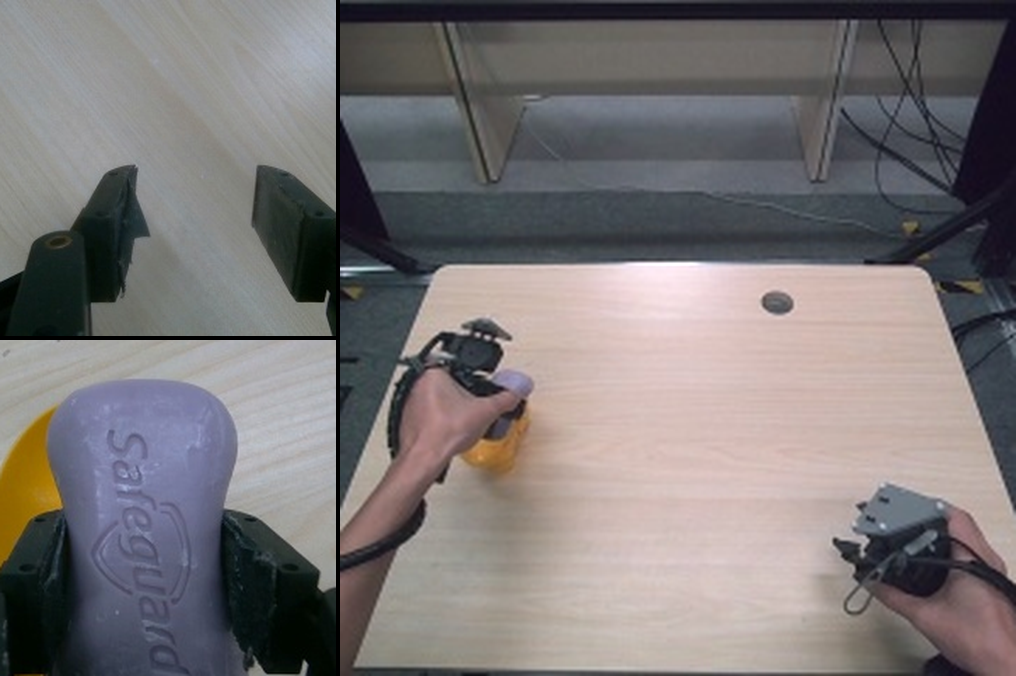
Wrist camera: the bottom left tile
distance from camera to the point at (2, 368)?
That's 191 millimetres.
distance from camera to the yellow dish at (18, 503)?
That's 133 millimetres.
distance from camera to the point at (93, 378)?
That's 195 millimetres.
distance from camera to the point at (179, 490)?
That's 84 millimetres.
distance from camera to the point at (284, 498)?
That's 193 millimetres.
